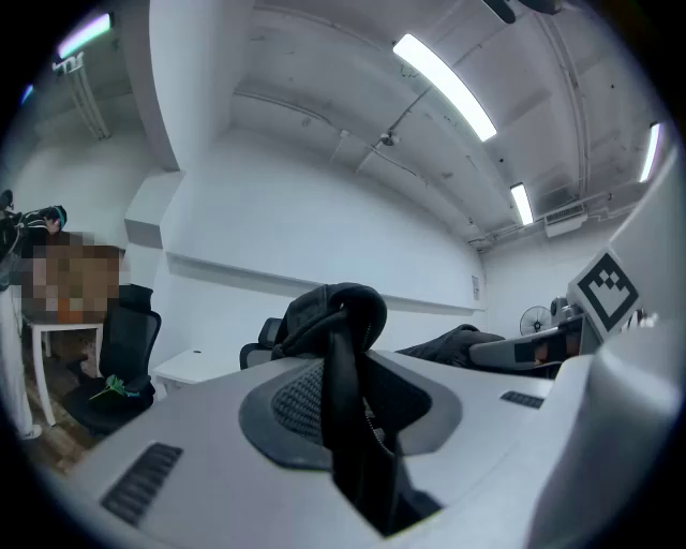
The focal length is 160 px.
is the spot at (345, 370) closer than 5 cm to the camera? no
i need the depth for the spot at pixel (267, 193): I'd say 132 cm.
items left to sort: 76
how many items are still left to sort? 76 items left
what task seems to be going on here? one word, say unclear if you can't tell Unclear
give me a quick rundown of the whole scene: Fisheye view of a white-walled room with long ceiling lights and exposed pipes overhead. A dark fabric item sits in the middle over a pale surface, with a black-and-white square marker on the right. On the left there's a person by a white-legged table, part of it pixelated, and a dark office chair.
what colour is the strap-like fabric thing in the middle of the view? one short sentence It is black.
